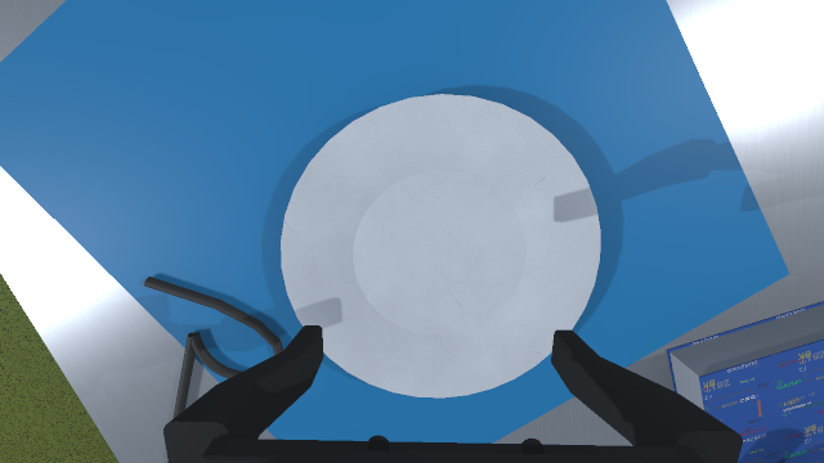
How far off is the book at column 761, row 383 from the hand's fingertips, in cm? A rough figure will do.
It's 24 cm.
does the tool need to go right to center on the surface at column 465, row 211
yes
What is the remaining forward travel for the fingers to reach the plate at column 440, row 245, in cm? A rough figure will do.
Close to 10 cm.
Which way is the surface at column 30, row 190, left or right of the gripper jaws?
The surface at column 30, row 190? left.
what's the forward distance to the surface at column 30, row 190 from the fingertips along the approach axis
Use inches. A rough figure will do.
Something like 4 in.
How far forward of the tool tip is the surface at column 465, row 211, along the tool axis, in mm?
About 97 mm, forward only.
